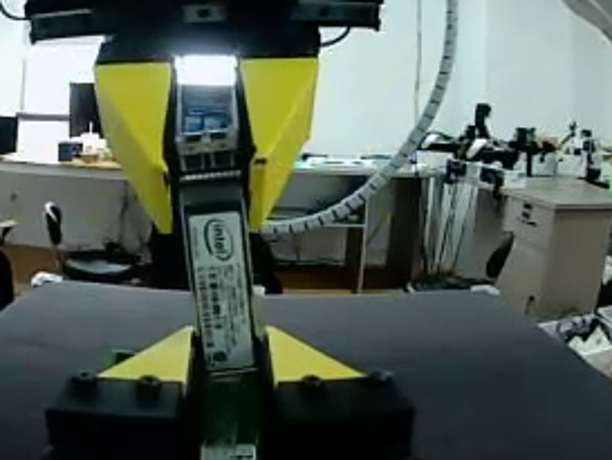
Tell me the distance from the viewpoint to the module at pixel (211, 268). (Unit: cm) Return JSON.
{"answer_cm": 9.9}

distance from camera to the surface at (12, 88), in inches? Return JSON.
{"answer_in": 102.3}

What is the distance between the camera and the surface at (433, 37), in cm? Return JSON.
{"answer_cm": 286.7}

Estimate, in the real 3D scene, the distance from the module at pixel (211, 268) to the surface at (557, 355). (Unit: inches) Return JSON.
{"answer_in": 21.0}

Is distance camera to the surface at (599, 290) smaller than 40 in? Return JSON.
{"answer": false}

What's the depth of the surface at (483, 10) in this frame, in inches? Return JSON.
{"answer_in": 107.2}

